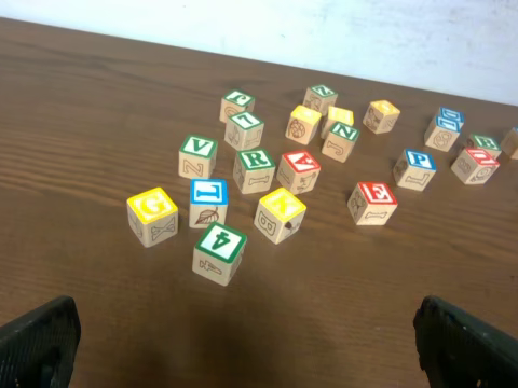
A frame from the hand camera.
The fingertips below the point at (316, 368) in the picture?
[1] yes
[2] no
2

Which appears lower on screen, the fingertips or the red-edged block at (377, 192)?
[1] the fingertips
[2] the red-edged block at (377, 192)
1

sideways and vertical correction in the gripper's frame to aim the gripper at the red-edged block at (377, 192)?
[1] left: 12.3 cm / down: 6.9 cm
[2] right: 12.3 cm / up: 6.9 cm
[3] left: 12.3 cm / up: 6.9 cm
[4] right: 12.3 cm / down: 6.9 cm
4

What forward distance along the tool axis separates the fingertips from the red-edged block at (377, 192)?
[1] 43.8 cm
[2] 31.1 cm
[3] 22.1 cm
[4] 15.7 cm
3

